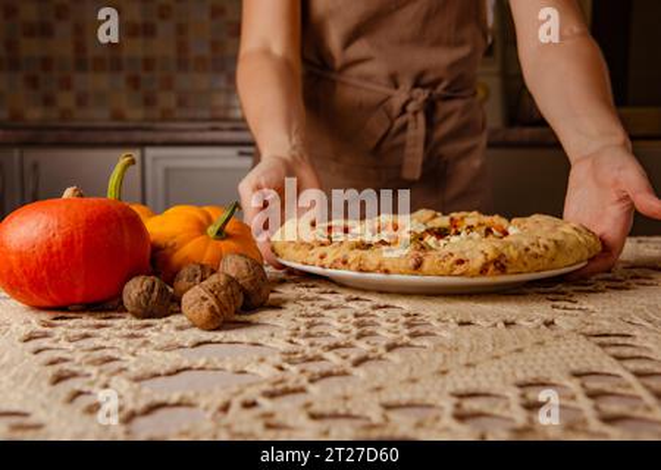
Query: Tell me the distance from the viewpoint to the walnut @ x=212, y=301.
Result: Approximately 76.4 centimeters.
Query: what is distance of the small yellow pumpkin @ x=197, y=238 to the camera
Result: I'd say 89.9 centimeters.
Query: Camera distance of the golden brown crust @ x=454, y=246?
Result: Roughly 87.0 centimeters.
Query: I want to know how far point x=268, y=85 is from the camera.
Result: 119.3 centimeters.
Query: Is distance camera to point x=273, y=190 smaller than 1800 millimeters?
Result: yes
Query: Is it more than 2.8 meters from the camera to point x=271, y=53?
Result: no
